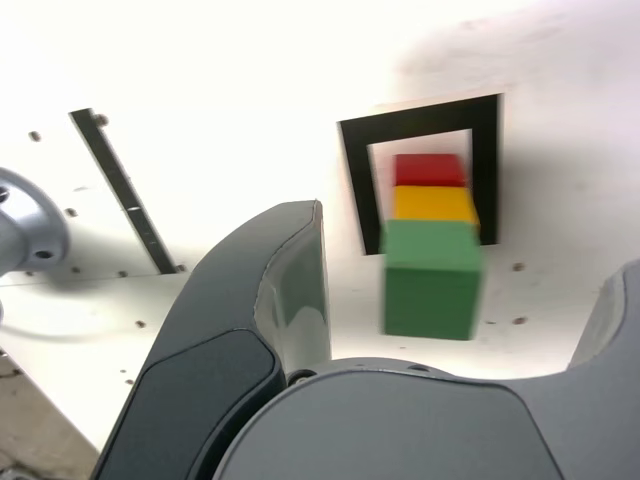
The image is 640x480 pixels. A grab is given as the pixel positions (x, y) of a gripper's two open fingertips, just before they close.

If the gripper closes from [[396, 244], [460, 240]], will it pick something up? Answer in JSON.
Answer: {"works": false, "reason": "too_narrow"}

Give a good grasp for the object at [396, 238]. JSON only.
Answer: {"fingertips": [[362, 257], [492, 266]]}

